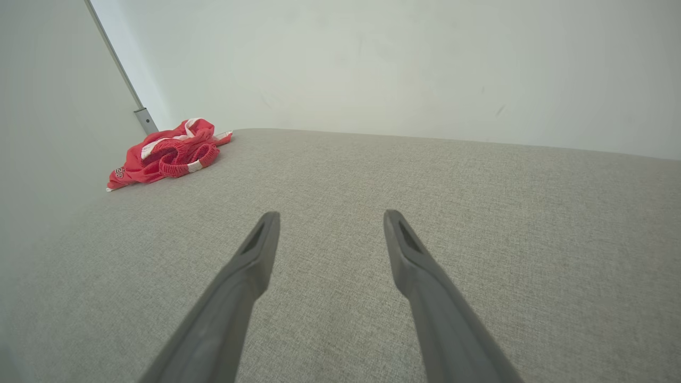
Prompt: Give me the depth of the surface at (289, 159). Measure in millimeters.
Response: 374mm

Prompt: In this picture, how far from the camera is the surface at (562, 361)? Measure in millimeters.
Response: 128mm

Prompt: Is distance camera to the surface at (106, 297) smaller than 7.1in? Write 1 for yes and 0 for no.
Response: 0

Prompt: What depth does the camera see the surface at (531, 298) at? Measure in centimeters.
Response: 15.5cm

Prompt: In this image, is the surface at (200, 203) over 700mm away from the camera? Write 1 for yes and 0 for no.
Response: 0

